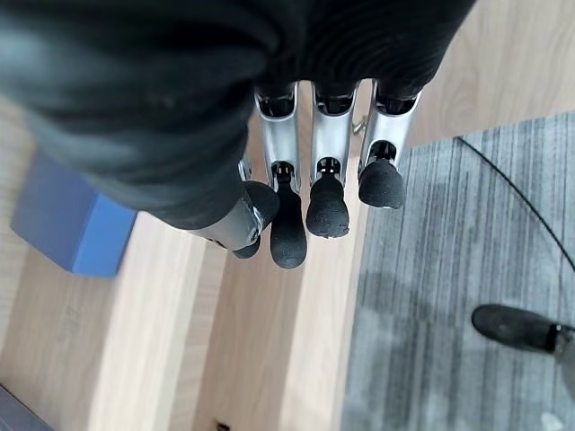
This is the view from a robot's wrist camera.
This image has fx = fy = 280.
the spot at pixel (x=531, y=170) camera range = 53 cm
farther object (the spot at pixel (x=550, y=65) | the spot at pixel (x=249, y=313)) = The spot at pixel (x=249, y=313)
measured depth of the spot at pixel (x=345, y=344) = 58 cm
